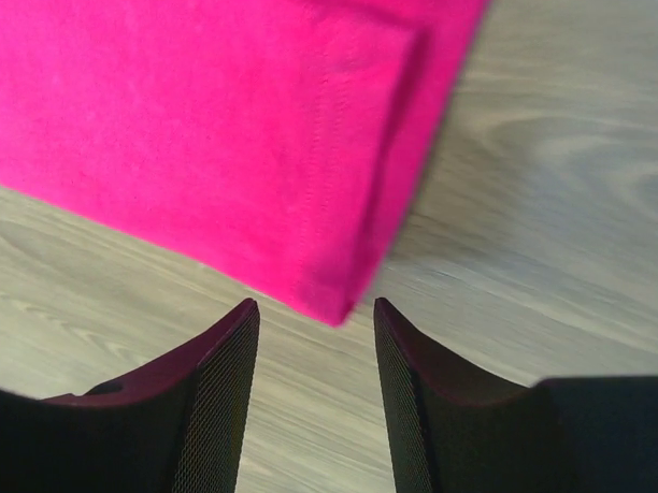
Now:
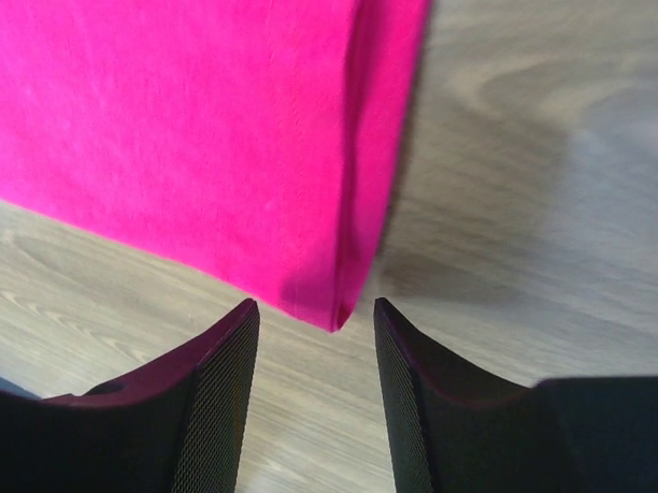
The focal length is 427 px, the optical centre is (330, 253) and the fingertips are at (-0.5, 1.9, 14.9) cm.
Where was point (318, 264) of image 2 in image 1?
[331, 266]
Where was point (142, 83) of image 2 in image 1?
[184, 85]
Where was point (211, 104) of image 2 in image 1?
[251, 111]
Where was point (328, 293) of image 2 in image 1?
[336, 293]
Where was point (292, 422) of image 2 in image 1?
[268, 415]
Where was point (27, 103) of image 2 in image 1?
[51, 91]
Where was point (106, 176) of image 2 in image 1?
[125, 168]
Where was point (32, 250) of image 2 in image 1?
[11, 236]
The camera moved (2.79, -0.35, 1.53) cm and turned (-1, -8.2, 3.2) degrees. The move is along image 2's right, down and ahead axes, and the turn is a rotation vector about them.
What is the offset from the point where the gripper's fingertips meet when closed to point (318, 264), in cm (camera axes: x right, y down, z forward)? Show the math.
Same point in image 1: (331, 266)
Lens distortion: small
Corrected for the turn = (331, 266) rotated by (1, 8.2, -3.2) degrees = (393, 257)
Parallax in x = 393 - 318 = 75 px
Pixels from centre = 393 - 330 = 63 px
Depth = (focal length · move right - pixels from centre · move ahead) / parallax = (427 · 2.79 - 63 · 1.53) / 75 = (1191.33 - 96.39) / 75 = 1094.94 / 75 = 14.6 cm
Right of the camera = (x - centre x) · depth / focal length = (318 - 330) · 14.6 / 427 = -0.4 cm
Down from the camera = (y - centre y) · depth / focal length = (264 - 253) · 14.6 / 427 = 0.4 cm
Offset = (right, down, depth) - fingertips = (-0.4, 0.4, 14.6) - (-0.5, 1.9, 14.9) = (0.1, -1.5, -0.3) cm
Would closing now pinch that exact spot? maybe
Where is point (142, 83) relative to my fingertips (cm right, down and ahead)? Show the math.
Same point in image 1: (184, 85)
Lens distortion: small
Corrected for the turn = (184, 85) rotated by (1, 8.2, -3.2) degrees = (240, 90)
Parallax in x = 240 - 142 = 98 px
Pixels from centre = 240 - 330 = -90 px
Depth = (focal length · move right - pixels from centre · move ahead) / parallax = (427 · 2.79 - (-90) · 1.53) / 98 = (1191.33 - (-137.7)) / 98 = 1329.03 / 98 = 13.6 cm
Right of the camera = (x - centre x) · depth / focal length = (142 - 330) · 13.6 / 427 = -6.0 cm
Down from the camera = (y - centre y) · depth / focal length = (83 - 253) · 13.6 / 427 = -5.4 cm
Offset = (right, down, depth) - fingertips = (-6.0, -5.4, 13.6) - (-0.5, 1.9, 14.9) = (-5.5, -7.3, -1.3) cm
Would closing now pinch that exact spot? no
